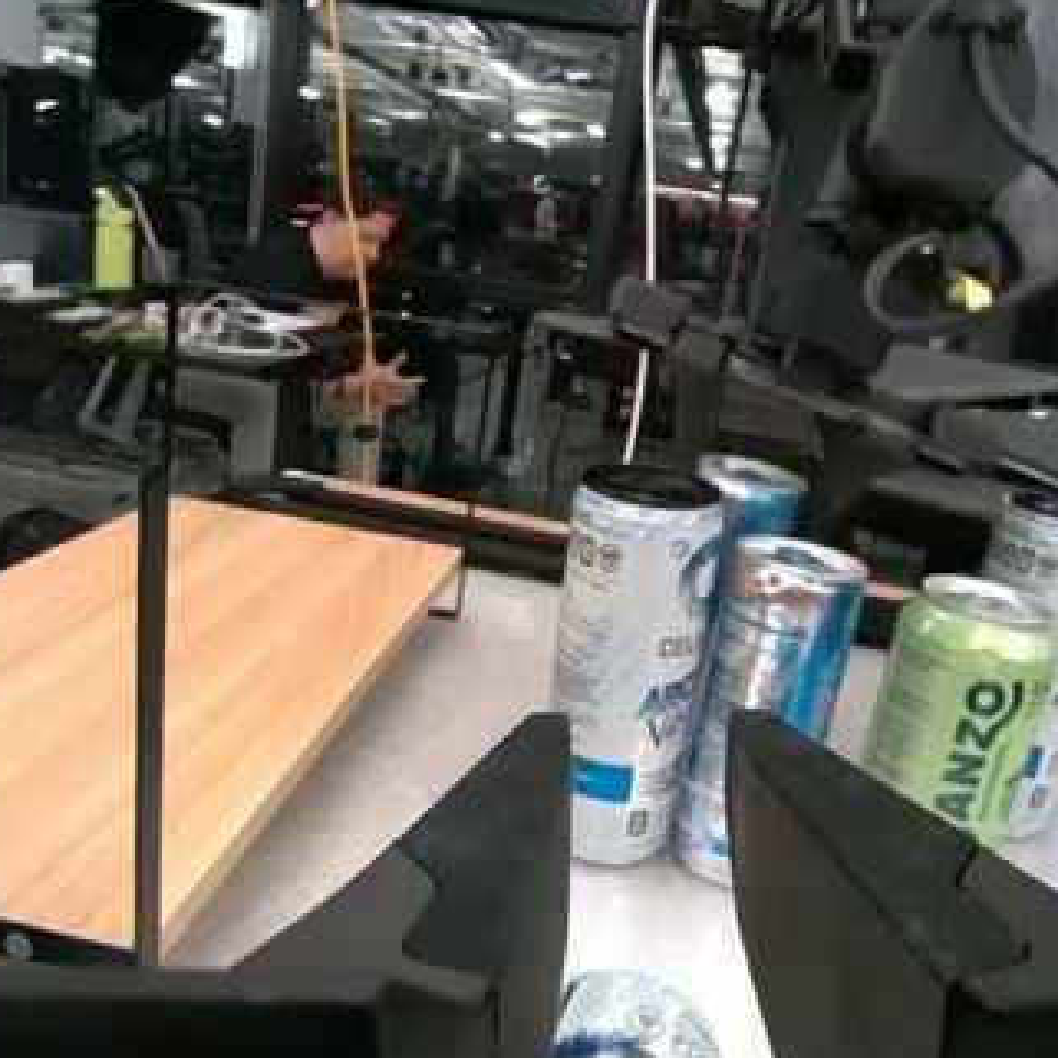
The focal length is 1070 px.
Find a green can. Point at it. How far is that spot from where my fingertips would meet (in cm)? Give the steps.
Where the fingertips would meet: pixel (642, 754), depth ≈ 11.0 cm
Green can: pixel (970, 677), depth ≈ 42.8 cm
Forward = object depth - fingertip depth = 42.8 - 11.0 = 31.8 cm
Right of the fingertips ≈ 16.2 cm
Down from the fingertips ≈ 2.5 cm
Straight-line distance = √(forward² + right² + down²) = √(31.8² + 16.2² + 2.5²) = 35.8 cm
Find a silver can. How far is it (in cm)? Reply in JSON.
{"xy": [647, 519], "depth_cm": 37.9}
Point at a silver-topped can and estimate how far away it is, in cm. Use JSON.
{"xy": [792, 585], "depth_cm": 39.5}
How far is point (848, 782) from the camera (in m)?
0.086
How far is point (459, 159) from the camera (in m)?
3.413
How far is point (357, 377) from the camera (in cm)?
255.3
